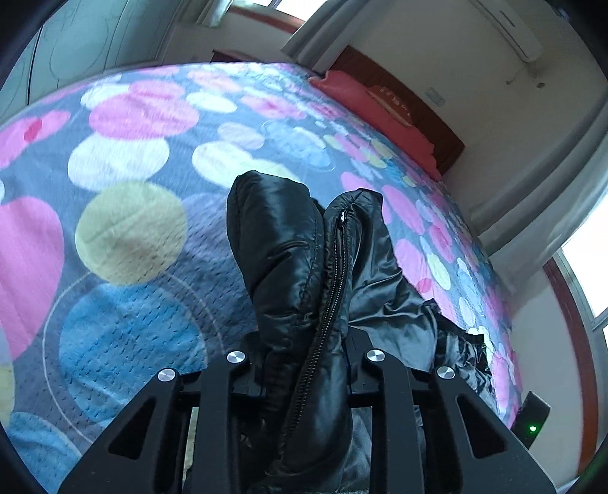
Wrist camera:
Input: If I'm looking through this camera, how far away is the point at <412, 220>, in metres?
Output: 0.527
Input: Please identify which of the point at <289, 406> and the point at <394, 312> is nearest the camera.
Output: point at <289, 406>
Input: Depth reading at the point at <123, 364>, in metres?
Output: 0.101
Input: What's the range from the camera to the point at <295, 257>, in metres?
Output: 0.106
Input: What's nearer the camera in this picture, the point at <219, 333> or the point at <437, 254>?
Output: point at <219, 333>
